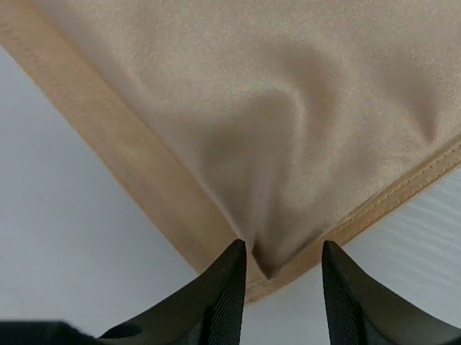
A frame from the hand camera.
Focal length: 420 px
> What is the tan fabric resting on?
The tan fabric is resting on a pale, flat surface.
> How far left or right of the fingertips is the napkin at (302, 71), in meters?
right 0.007
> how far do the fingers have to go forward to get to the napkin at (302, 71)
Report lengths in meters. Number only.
0.052
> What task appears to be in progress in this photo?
The gripper appears to be handling or folding a piece of cloth.
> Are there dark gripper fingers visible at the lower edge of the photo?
Yes, dark gripper fingers are visible there.
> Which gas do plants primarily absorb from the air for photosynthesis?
Carbon dioxide
